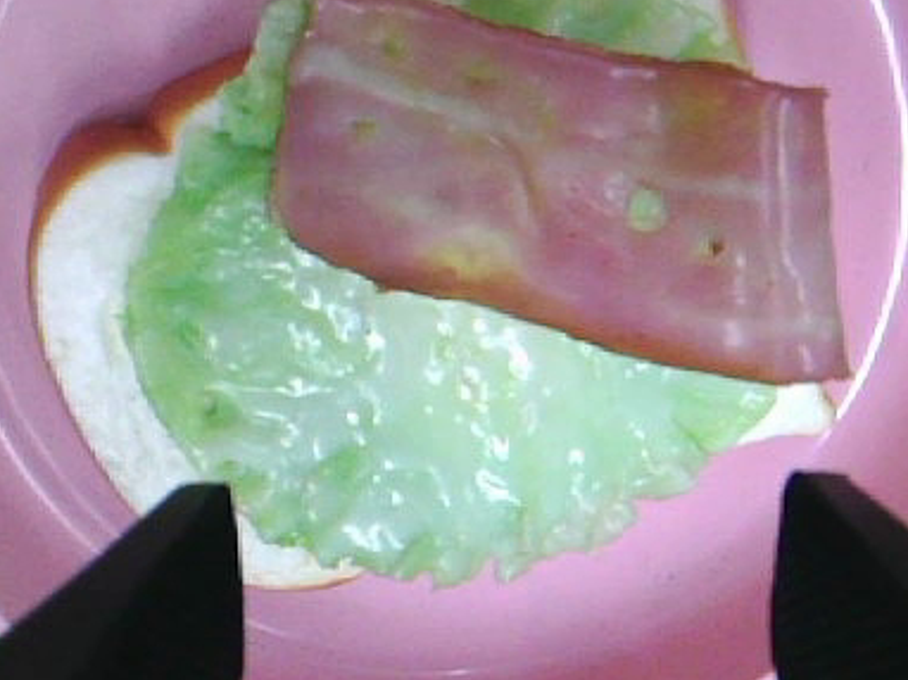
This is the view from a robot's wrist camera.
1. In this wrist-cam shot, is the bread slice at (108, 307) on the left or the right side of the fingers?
Left.
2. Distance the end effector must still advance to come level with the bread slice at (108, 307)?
3.1 inches.
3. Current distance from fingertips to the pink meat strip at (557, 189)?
2.7 inches.
